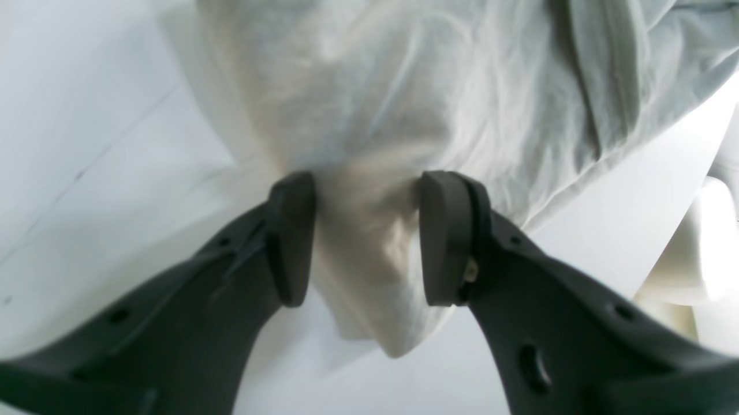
pixel [70, 170] depth estimate (meters)	0.09
pixel [38, 264] observed depth (meters)	0.09
pixel [235, 183] camera depth (meters)	0.11
